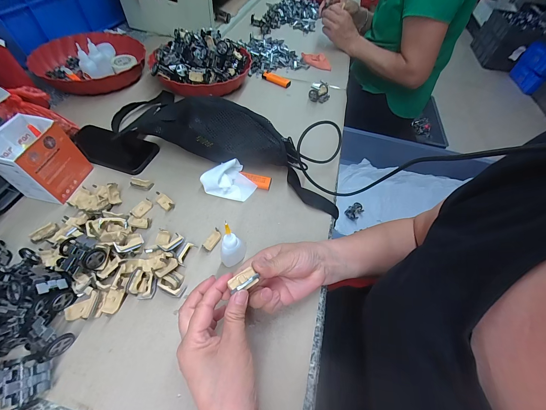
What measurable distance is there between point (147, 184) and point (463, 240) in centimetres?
43.5

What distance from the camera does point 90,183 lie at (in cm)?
40.4

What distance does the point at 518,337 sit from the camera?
0.477 feet

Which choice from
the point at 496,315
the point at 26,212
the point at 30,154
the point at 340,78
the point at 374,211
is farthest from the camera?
the point at 374,211

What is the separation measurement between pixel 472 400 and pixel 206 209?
0.363 meters

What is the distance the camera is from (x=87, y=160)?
1.419ft

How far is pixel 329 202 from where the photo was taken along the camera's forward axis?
419 mm

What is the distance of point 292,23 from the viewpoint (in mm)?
913

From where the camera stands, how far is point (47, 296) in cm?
27.5

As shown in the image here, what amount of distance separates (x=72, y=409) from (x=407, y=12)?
95.2cm

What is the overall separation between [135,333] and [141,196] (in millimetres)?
209

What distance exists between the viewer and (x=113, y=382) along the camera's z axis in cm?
26.5

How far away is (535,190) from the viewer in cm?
17.3

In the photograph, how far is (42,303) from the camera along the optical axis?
270 millimetres

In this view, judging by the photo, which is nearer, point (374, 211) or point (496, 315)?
point (496, 315)

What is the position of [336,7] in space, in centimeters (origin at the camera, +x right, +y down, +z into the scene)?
(19.2, -59.3, 72.1)

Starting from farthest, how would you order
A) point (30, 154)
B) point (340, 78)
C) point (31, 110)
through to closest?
point (340, 78)
point (31, 110)
point (30, 154)

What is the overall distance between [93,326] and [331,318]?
326 millimetres

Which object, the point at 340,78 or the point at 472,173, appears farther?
the point at 472,173

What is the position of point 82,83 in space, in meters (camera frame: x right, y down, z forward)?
(-0.428, -0.272, 0.539)

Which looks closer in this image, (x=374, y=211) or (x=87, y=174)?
(x=87, y=174)

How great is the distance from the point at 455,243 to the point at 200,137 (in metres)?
0.372

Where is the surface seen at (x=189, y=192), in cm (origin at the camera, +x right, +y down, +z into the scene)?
(-14.6, -2.3, 42.1)
